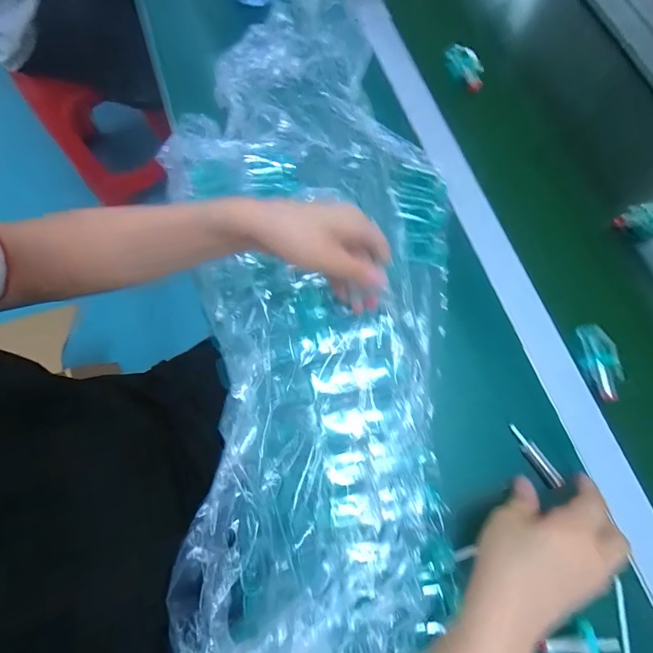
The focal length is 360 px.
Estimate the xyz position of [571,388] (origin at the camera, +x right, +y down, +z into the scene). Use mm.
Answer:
(429, 109, 634)

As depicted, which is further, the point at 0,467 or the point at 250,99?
the point at 250,99

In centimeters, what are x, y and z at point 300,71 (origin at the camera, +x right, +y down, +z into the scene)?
(-3.4, -33.2, 47.2)

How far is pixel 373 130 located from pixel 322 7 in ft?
0.67

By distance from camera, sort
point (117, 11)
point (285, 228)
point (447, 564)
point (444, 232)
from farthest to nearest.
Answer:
point (117, 11), point (444, 232), point (447, 564), point (285, 228)

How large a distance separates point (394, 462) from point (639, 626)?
25.1cm

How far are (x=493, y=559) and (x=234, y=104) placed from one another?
20.47 inches

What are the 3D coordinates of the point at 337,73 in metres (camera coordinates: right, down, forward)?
(0.013, -0.315, 0.452)

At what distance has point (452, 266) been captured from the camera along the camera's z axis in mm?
406

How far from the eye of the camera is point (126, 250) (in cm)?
31.4

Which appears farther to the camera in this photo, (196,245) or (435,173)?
(435,173)

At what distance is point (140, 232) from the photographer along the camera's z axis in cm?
30.2

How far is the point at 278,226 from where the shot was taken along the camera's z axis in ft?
0.94

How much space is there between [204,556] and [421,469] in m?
0.21

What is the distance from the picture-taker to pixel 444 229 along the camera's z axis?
1.372 ft

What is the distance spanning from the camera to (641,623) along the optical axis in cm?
31.9

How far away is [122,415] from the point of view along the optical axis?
1.215 ft

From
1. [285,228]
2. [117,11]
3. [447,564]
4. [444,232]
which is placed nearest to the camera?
[285,228]

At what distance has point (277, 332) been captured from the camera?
380 mm

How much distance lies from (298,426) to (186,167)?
336 mm

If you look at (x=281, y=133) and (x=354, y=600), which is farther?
(x=281, y=133)

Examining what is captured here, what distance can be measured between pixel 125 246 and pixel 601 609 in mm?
523

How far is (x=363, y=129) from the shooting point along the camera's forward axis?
18.00 inches
